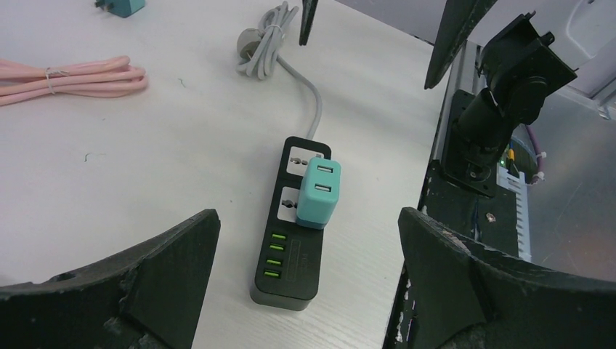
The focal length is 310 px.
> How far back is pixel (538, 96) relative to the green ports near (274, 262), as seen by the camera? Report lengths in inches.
roughly 3.2 inches
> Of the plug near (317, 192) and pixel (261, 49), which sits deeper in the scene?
pixel (261, 49)
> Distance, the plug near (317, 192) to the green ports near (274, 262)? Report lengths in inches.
roughly 2.6 inches
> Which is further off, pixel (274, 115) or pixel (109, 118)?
pixel (274, 115)
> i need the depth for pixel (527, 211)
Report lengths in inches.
roughly 15.0 inches
